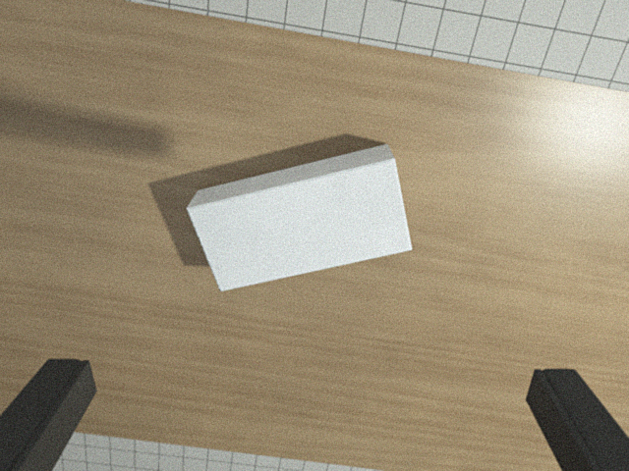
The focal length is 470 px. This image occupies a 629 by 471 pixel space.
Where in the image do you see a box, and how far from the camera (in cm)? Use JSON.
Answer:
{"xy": [302, 219], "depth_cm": 22.0}

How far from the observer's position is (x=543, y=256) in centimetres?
25.6

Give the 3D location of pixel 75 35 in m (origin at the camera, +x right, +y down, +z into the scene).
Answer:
(-0.106, -0.088, 0.210)

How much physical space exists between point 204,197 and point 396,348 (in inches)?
5.72

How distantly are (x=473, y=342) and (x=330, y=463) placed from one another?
135 mm

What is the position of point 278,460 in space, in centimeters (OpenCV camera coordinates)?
(-2.5, 15.7, 33.0)

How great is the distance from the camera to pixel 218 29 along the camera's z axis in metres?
0.208

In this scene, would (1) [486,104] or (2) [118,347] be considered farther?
(2) [118,347]

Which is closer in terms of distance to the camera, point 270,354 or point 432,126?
point 432,126

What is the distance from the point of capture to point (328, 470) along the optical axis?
0.334 m

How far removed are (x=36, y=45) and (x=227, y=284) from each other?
138 mm

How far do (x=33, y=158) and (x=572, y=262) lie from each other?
28.5cm

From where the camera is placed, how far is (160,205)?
245 mm

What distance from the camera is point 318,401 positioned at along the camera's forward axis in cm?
30.4

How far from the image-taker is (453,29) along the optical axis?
0.208 metres

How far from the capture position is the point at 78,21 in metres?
0.207

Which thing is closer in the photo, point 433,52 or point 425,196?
point 433,52

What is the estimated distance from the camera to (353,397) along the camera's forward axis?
0.302 metres
